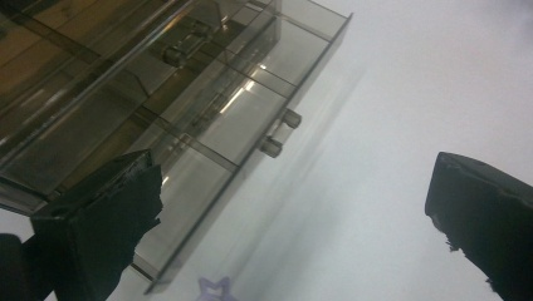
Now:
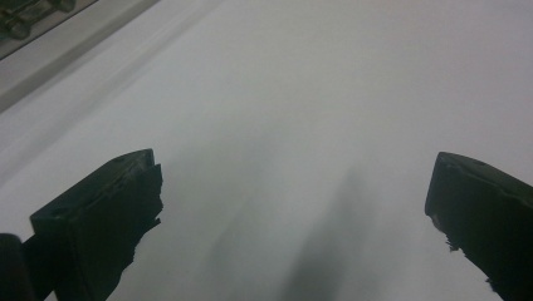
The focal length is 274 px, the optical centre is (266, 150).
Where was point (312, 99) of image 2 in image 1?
hidden
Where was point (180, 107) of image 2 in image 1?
[355, 183]
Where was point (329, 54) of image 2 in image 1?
[459, 128]
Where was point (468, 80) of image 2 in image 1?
out of view
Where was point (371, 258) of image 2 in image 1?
out of view
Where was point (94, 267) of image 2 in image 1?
on the gripper
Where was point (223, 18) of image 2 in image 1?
[364, 96]
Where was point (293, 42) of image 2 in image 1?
[426, 117]
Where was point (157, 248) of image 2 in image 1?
out of view
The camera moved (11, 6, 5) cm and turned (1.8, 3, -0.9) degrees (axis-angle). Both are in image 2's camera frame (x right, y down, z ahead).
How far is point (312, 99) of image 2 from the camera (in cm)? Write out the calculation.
In image 1: hidden, so can't triangulate
Depth ≈ 17.4 cm
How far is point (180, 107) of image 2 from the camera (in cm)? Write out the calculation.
In image 1: (355, 183)
Lens distortion: small
Without the rotation = (355, 183) rotated by (-1.8, -3, 0.9) degrees = (339, 192)
Parallax in x = 339 − 180 = 159 px
Pixels from centre = 339 − 266 = 73 px
Depth = (focal length × move right − pixels from centre × move ahead) ÷ parallax = (274 × 11 − 73 × 5) ÷ 159 = (3014 − 365) ÷ 159 = 2649 ÷ 159 = 16.7 cm
